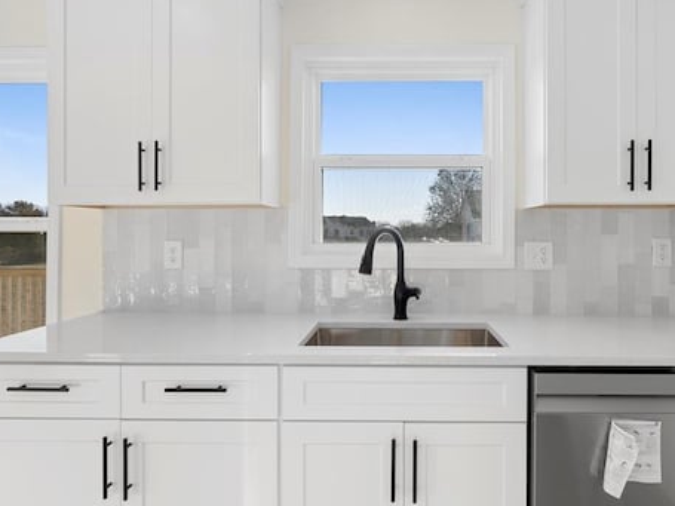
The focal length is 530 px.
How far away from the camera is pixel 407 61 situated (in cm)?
223

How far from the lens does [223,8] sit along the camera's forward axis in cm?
194

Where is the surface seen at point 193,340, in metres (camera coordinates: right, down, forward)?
(-0.47, 0.29, 1.83)

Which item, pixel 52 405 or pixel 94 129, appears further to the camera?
pixel 94 129

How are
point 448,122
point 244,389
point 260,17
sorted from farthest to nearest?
point 448,122
point 260,17
point 244,389

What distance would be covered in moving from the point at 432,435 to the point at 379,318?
0.73m

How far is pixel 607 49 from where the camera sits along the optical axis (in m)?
1.77

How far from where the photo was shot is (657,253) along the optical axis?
2.11 metres

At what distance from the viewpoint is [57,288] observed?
8.11ft

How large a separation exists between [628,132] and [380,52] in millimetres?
1045

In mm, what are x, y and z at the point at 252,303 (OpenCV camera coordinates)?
(-354, 213, 2342)

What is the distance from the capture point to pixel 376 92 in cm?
234

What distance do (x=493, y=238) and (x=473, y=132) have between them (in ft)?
1.55

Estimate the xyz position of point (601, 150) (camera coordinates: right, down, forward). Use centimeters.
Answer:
(94, -36, 180)

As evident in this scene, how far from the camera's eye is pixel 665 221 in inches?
83.1

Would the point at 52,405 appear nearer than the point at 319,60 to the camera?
Yes

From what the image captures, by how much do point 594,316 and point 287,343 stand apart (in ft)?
4.27

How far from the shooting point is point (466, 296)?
88.4 inches

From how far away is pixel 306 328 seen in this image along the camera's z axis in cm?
200

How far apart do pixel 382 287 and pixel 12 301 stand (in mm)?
1744

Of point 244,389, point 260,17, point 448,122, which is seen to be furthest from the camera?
point 448,122

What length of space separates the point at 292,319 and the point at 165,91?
0.98 m

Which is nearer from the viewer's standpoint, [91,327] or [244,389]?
[244,389]
